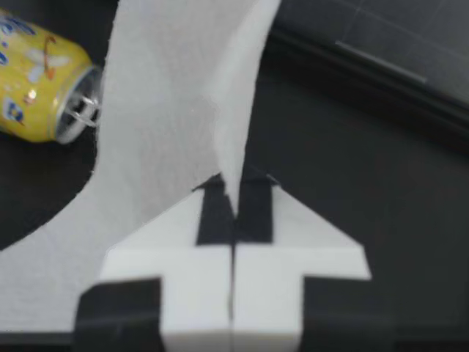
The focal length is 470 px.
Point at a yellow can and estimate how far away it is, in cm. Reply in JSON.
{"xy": [39, 88], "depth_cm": 27.1}
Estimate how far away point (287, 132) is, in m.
0.367
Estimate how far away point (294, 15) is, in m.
0.426
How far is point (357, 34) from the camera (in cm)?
44.3
